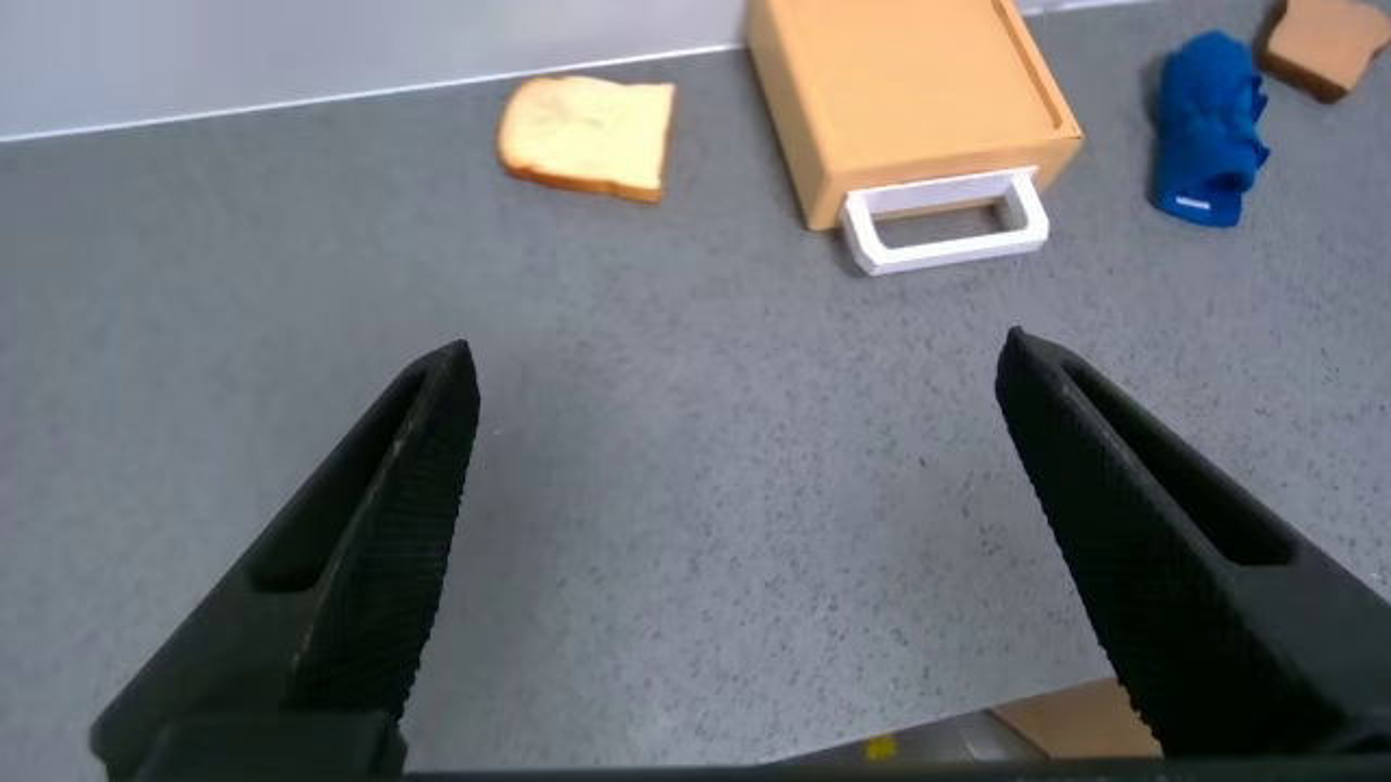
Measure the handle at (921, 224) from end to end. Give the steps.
Physical size ≈ 15.0 cm
Endpoints: (846, 235), (1042, 207)
Apparent size = √((1042 − 846)² + (235 − 207)²) = 198 px
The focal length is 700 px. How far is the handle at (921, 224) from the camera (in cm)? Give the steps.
Distance = focal length × physical size ÷ apparent size = 700 × 15.0 ÷ 198 = 53.0 cm
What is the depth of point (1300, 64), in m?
0.620
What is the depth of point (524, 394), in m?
0.494
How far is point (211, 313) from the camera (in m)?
0.508
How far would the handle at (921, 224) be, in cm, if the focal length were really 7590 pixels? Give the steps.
Distance = focal length × physical size ÷ apparent size = 7590 × 15.0 ÷ 198 = 575.0 cm
